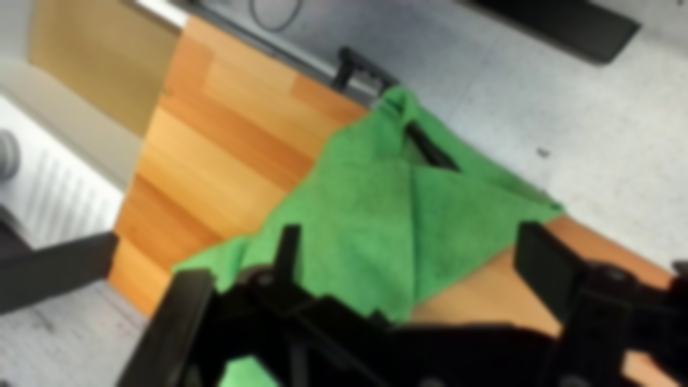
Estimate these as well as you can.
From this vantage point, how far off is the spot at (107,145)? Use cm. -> About 41.1 cm.
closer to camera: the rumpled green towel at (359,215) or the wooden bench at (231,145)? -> The rumpled green towel.
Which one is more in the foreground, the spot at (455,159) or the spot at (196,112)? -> The spot at (455,159).
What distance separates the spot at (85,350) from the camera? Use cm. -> About 29.1 cm.
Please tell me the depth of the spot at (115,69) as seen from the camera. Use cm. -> About 46.1 cm.
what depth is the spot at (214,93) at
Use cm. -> About 29.5 cm.
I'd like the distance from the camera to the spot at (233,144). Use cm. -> About 29.1 cm.
